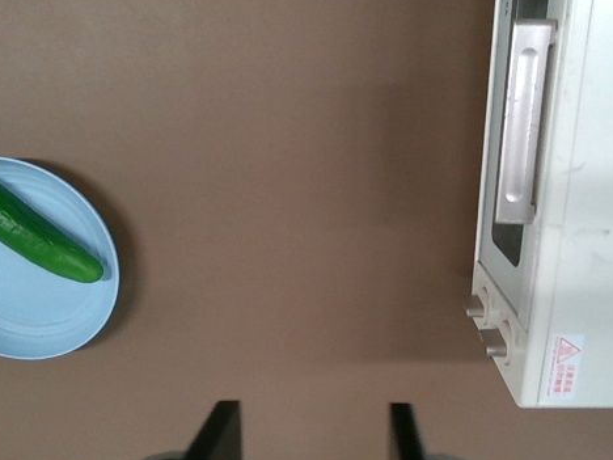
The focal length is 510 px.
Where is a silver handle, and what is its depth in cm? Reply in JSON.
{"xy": [532, 36], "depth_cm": 31.7}
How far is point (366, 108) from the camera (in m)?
0.515
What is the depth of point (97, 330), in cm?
55.8
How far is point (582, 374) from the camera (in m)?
0.374
